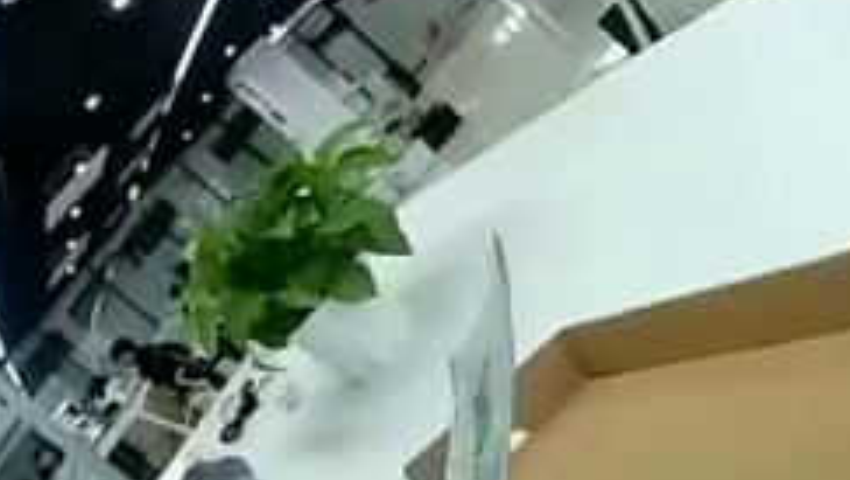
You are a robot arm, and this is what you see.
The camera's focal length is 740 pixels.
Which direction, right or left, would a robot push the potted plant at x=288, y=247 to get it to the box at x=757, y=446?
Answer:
Right
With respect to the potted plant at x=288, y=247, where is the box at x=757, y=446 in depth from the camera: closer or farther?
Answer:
Closer
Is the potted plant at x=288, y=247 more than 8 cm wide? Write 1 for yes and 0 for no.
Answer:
1
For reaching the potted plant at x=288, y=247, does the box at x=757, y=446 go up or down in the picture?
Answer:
Up
